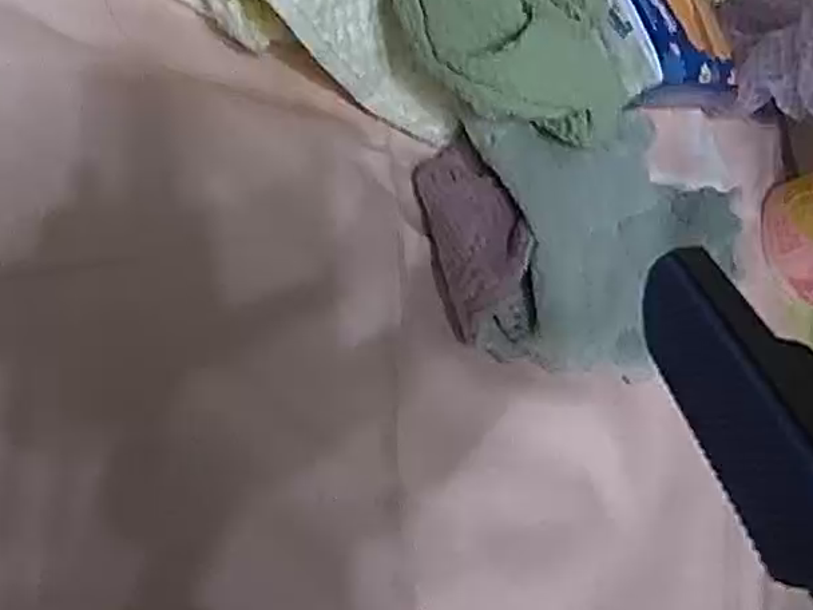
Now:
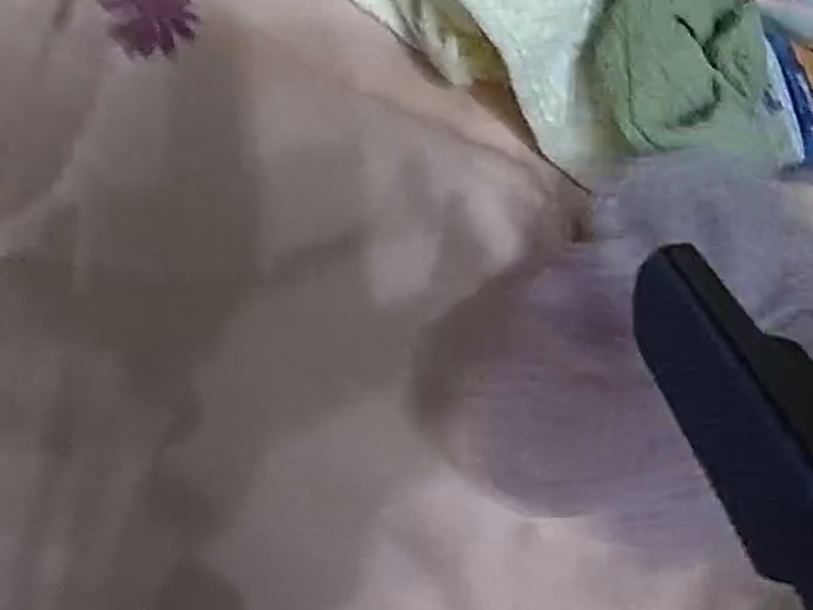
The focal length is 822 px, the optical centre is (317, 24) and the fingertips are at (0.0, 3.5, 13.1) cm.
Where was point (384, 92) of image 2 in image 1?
[189, 68]
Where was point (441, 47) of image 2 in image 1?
[227, 12]
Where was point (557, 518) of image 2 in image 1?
[462, 480]
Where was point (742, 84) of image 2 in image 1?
[574, 8]
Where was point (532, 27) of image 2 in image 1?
out of view
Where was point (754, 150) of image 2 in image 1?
[597, 73]
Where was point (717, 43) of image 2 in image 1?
out of view
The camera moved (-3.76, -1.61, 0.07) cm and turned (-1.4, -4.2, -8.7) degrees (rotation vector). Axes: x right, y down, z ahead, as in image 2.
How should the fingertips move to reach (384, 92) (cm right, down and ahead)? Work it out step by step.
Same point in image 1: (189, 68)
Lens distortion: small
Corrected for the turn = (189, 68) rotated by (1.4, 4.2, 8.7) degrees = (246, 33)
Shift in x = 246 − 384 = -138 px
Pixels from centre = 246 − 317 = -71 px
Depth = (focal length × move right − pixels from centre × move ahead) ÷ shift = (822 × (-3.76) − (-71) × 0.07) ÷ (-138) = (-3090.72 − (-4.97)) ÷ (-138) = -3085.75 ÷ (-138) = 22.4 cm
Right of the camera = (x − centre x) × depth ÷ focal length = (384 − 317) × 22.4 ÷ 822 = 1.8 cm
Down from the camera = (y − centre y) × depth ÷ focal length = (92 − 24) × 22.4 ÷ 822 = 1.9 cm
Offset = (right, down, depth) − fingertips = (1.8, 1.9, 22.4) − (0.0, 3.5, 13.1) = (1.8, -1.6, 9.3) cm
Is that point where the fingertips would close? no
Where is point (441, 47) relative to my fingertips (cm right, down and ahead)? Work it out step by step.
Same point in image 1: (227, 12)
Lens distortion: small
Corrected for the turn = (227, 12) rotated by (1.4, 4.2, 8.7) degrees = (292, -17)
Shift in x = 292 − 441 = -149 px
Pixels from centre = 292 − 317 = -25 px
Depth = (focal length × move right − pixels from centre × move ahead) ÷ shift = (822 × (-3.76) − (-25) × 0.07) ÷ (-149) = (-3090.72 − (-1.75)) ÷ (-149) = -3088.97 ÷ (-149) = 20.7 cm
Right of the camera = (x − centre x) × depth ÷ focal length = (441 − 317) × 20.7 ÷ 822 = 3.1 cm
Down from the camera = (y − centre y) × depth ÷ focal length = (47 − 24) × 20.7 ÷ 822 = 0.6 cm
Offset = (right, down, depth) − fingertips = (3.1, 0.6, 20.7) − (0.0, 3.5, 13.1) = (3.1, -2.9, 7.6) cm
Is that point where the fingertips would close? no
